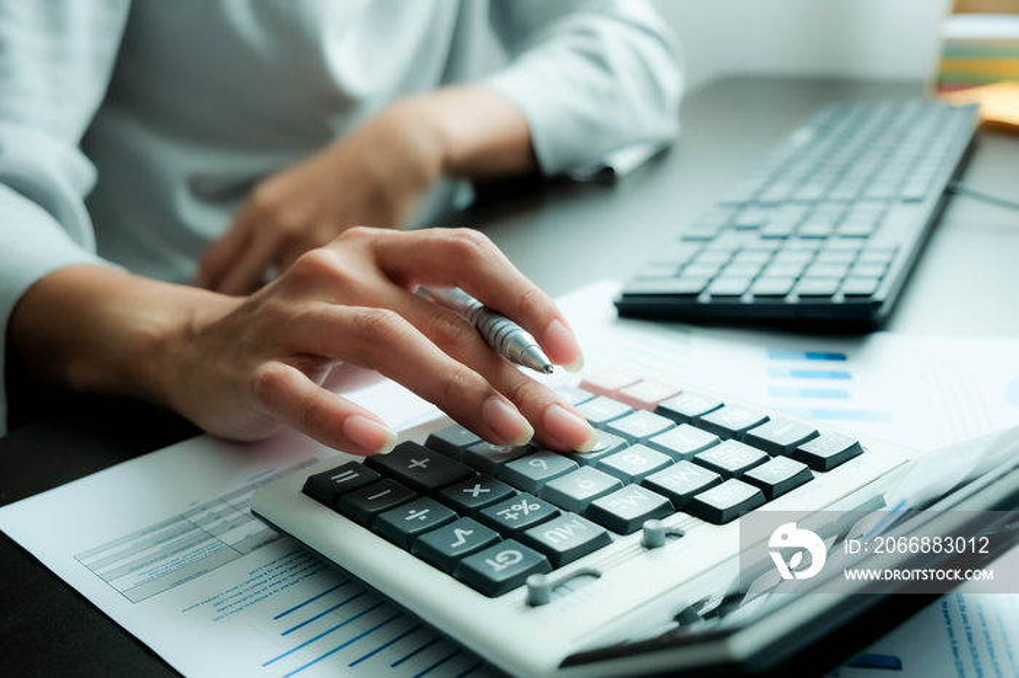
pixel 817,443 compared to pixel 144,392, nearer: pixel 817,443
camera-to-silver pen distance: 47 centimetres
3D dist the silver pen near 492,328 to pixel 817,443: 11 centimetres
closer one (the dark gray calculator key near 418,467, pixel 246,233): the dark gray calculator key near 418,467
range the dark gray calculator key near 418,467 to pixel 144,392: 14 centimetres
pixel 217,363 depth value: 49 centimetres
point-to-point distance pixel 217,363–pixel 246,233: 19 centimetres
